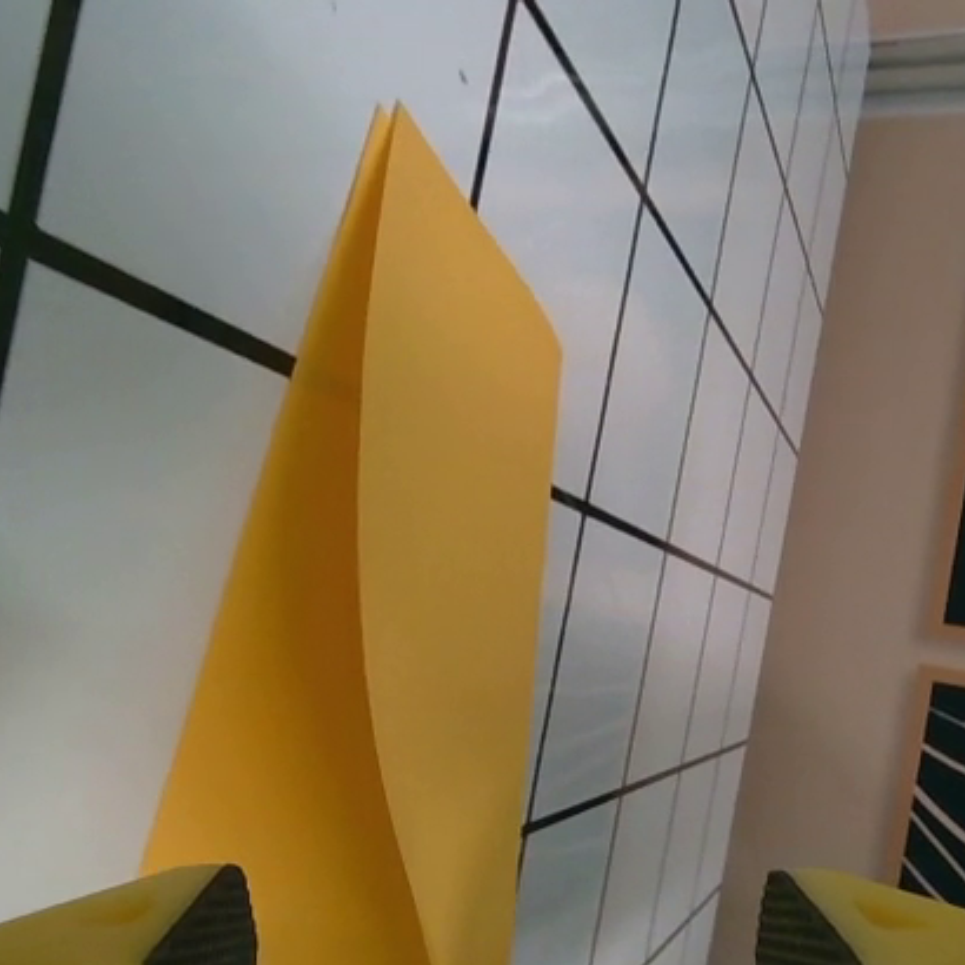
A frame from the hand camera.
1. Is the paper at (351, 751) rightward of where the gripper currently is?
No.
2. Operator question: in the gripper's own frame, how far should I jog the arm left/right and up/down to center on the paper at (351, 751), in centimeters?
Left: 2.9 cm, then down: 3.9 cm.
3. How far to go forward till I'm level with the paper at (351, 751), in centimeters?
7.7 cm.
